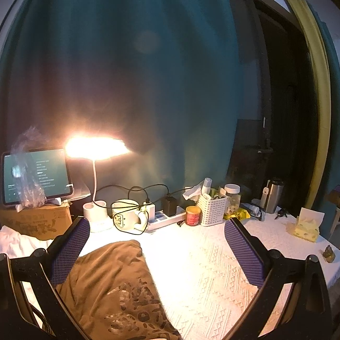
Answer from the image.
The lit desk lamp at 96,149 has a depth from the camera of 371 millimeters.
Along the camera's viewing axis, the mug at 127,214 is 511 millimeters out.
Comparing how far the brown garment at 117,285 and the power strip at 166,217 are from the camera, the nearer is the brown garment.
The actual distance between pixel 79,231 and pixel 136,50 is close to 508 millimeters.
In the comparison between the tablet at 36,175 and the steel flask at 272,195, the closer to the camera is the tablet.
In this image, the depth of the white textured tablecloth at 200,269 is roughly 371 millimeters.
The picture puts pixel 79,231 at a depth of 84 millimeters.
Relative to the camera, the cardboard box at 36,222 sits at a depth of 334 millimeters.
